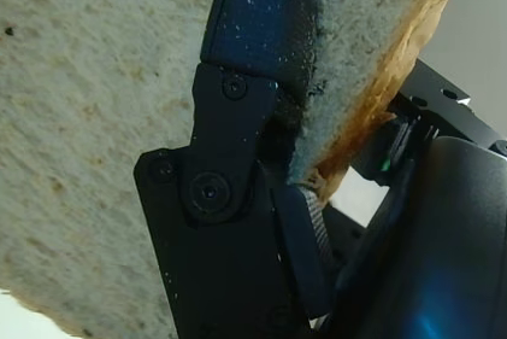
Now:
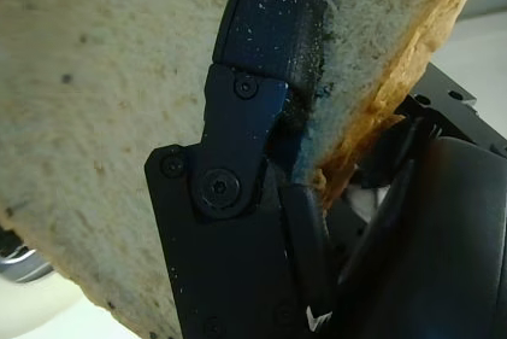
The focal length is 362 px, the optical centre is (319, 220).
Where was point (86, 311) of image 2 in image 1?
out of view
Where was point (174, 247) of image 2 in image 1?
on the gripper
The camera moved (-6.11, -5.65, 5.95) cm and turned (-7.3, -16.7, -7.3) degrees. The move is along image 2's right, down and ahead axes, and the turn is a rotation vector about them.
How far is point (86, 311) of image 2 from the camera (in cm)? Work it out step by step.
Match in image 1: out of view, so can't triangulate
Depth ≈ 33.3 cm
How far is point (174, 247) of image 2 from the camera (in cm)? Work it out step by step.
Match in image 1: it moves with the camera, so can't triangulate
Depth ≈ 7.6 cm
